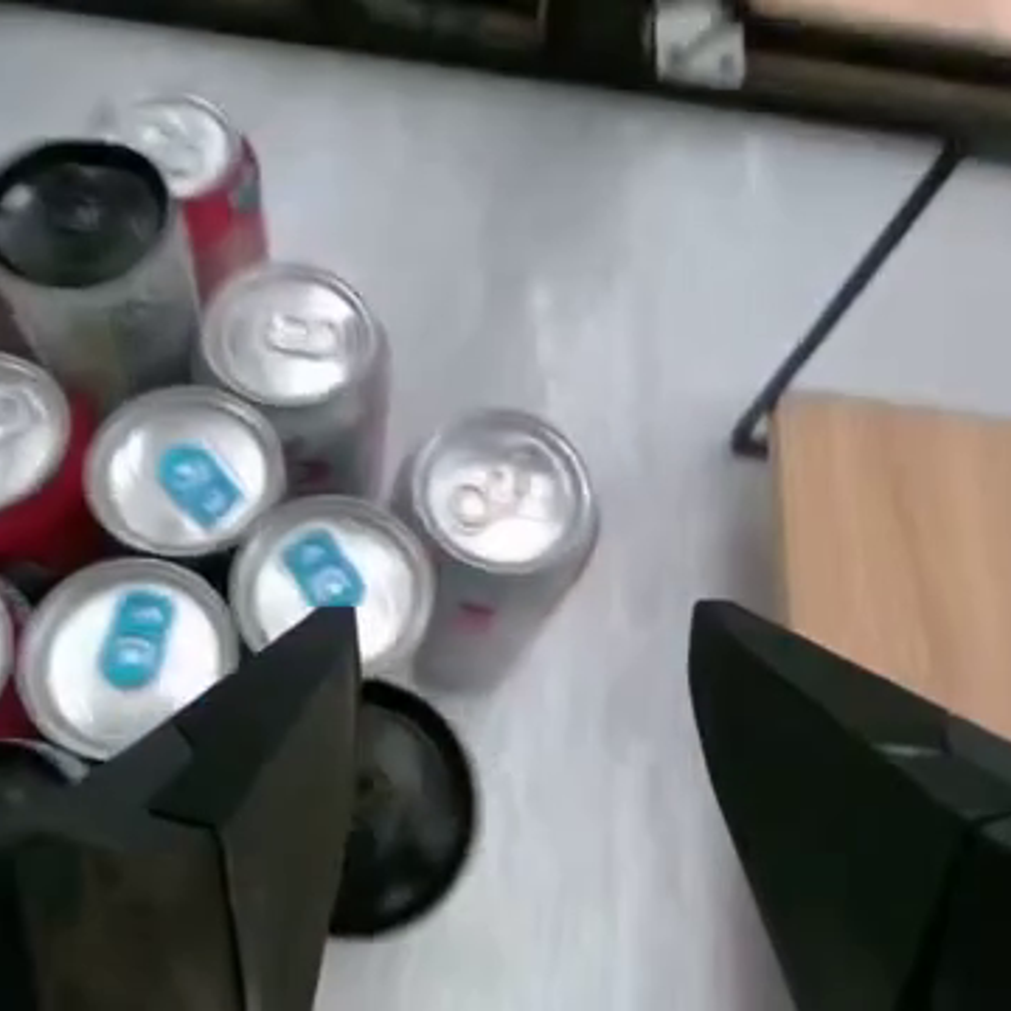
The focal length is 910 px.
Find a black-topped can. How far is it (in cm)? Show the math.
Location: (386, 801)
Endpoints: (397, 928), (425, 702)
Apparent span = √((425 - 397)² + (928 - 702)²) = 228 px
Real span ≈ 5.0 cm
Depth = focal length · real span / apparent span = 910 · 5.0 / 228 = 20.0 cm
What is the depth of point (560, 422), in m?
0.428
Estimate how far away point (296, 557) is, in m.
0.243
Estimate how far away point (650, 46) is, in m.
0.518
